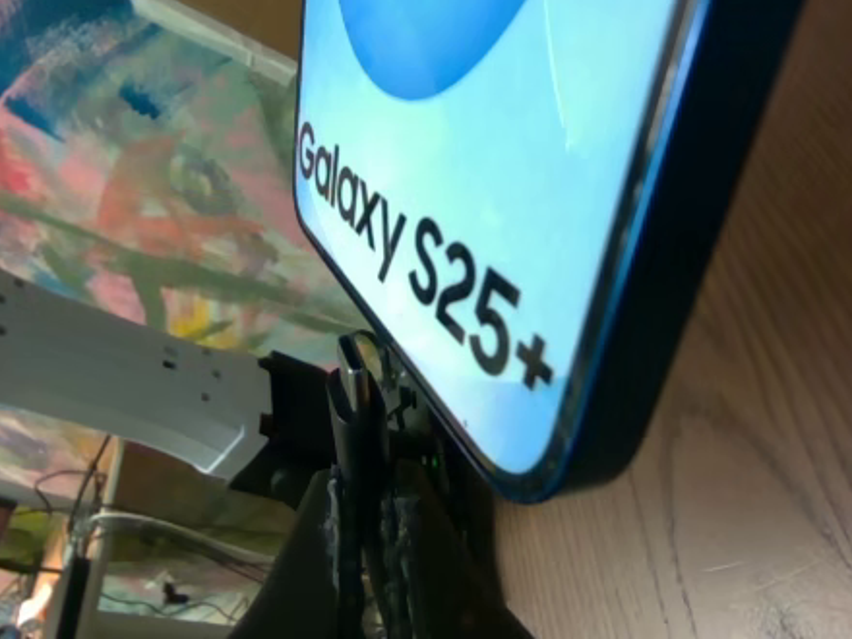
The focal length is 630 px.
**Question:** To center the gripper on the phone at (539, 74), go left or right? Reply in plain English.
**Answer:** Should be right.

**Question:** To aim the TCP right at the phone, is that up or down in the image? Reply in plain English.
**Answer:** Nudge it up.

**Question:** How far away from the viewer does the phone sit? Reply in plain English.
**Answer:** Depth: 4.5 cm.

